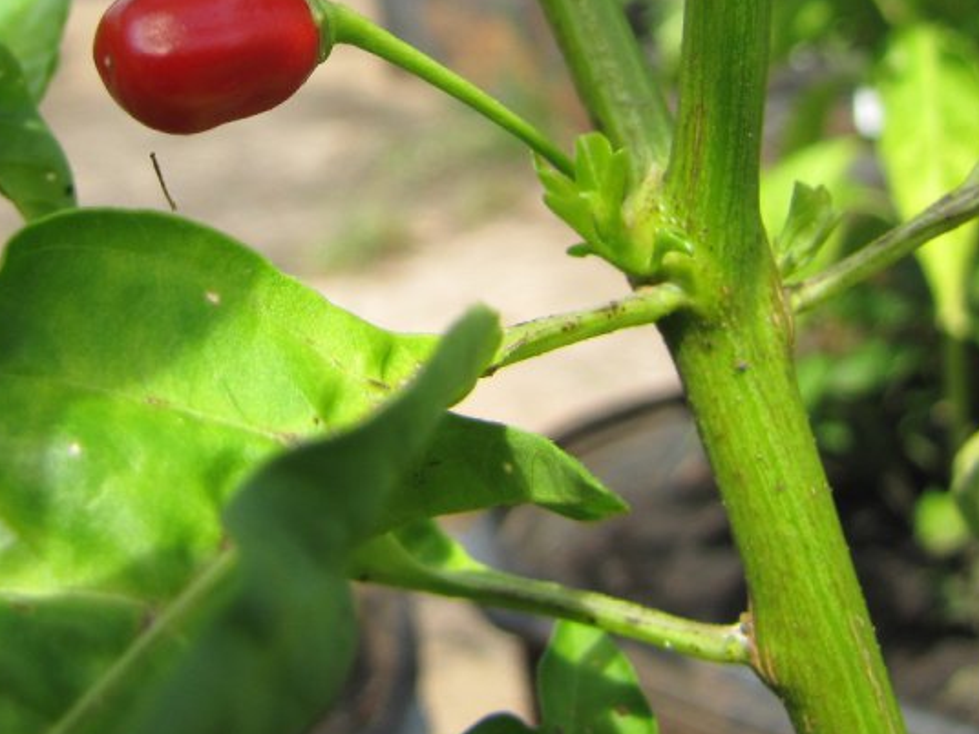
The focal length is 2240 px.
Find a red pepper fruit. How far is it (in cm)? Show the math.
Location: (209, 48)
Edge pixels: (97, 62), (320, 28)
Apparent size = sqrt((320 - 97)**2 + (62 - 28)**2) = 226 px
Actual size ~ 1.5 cm
Depth = focal length * actual size / apparent size = 2240 * 1.5 / 226 = 14.9 cm
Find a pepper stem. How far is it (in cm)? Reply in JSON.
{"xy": [428, 72], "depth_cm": 14.4}
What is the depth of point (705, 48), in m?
0.141
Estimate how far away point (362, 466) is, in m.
0.109
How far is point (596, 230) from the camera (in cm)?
14.4
